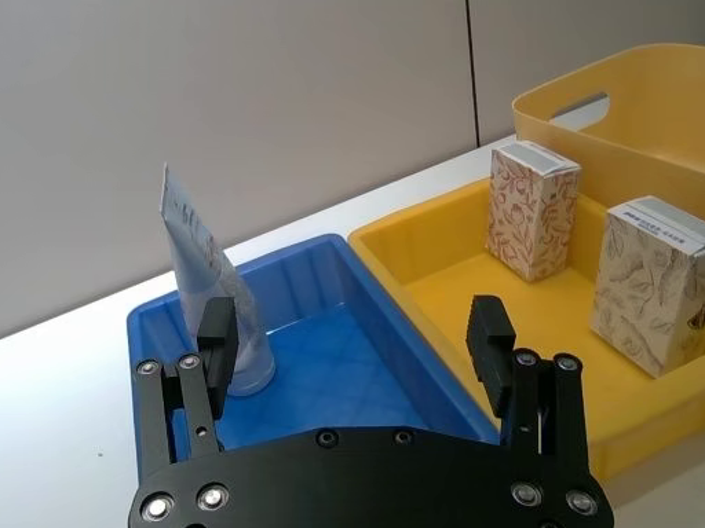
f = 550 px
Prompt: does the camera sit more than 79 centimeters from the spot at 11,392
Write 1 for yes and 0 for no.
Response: 0

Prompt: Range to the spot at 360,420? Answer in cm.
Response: 37.6 centimeters

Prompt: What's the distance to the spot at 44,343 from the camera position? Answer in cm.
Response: 53.5 centimeters

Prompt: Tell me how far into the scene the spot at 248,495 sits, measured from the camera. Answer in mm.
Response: 104 millimeters

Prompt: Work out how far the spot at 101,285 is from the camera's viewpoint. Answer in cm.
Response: 56.8 centimeters

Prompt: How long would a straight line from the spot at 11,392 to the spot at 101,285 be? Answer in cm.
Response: 13.5 centimeters

